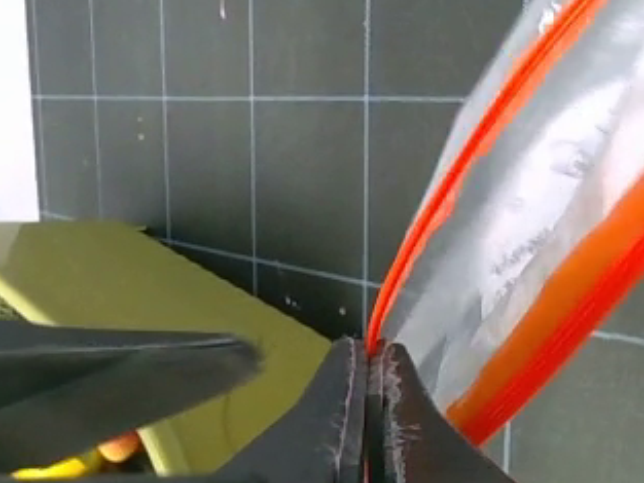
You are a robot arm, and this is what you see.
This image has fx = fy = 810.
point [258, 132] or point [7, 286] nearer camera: point [7, 286]
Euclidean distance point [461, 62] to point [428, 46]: 0.9 inches
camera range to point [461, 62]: 16.2 inches
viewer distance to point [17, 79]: 31.2 inches
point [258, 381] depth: 15.9 inches
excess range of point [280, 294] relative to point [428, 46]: 4.5 inches
